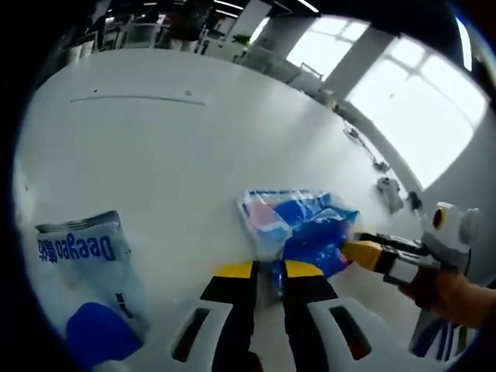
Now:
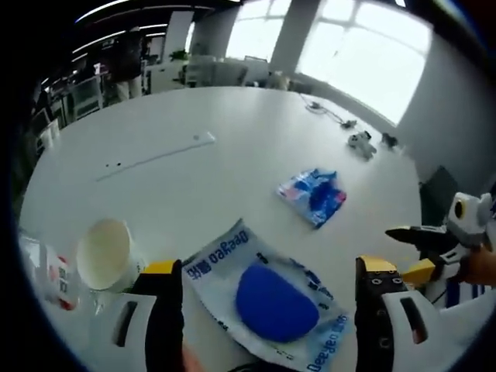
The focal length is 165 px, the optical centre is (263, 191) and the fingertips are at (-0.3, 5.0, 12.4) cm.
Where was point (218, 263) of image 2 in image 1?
[62, 261]
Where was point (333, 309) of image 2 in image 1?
out of view
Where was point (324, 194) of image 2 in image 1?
[324, 240]
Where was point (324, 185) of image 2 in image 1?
[331, 225]
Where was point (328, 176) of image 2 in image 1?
[344, 213]
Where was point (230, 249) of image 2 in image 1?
[78, 253]
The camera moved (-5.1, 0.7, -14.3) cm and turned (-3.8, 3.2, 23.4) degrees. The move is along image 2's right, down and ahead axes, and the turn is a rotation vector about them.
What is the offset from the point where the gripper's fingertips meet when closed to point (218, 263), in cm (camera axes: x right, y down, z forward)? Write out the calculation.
Match in image 1: (62, 261)
Lens distortion: too large to triangulate
Depth ≈ 17.4 cm
Right of the camera ≈ -5.3 cm
Down from the camera ≈ 8.4 cm
From the fingertips = (right, down, depth) − fingertips = (-5.3, 8.4, 17.4) − (-0.3, 5.0, 12.4) = (-5.0, 3.4, 5.0) cm
Between the fingers? no
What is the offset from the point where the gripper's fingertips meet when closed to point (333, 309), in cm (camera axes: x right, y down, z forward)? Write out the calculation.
Match in image 1: out of view, so can't triangulate
Depth ≈ 16.0 cm
Right of the camera ≈ 9.1 cm
Down from the camera ≈ 15.4 cm
From the fingertips = (right, down, depth) − fingertips = (9.1, 15.4, 16.0) − (-0.3, 5.0, 12.4) = (9.4, 10.4, 3.6) cm
Between the fingers? no
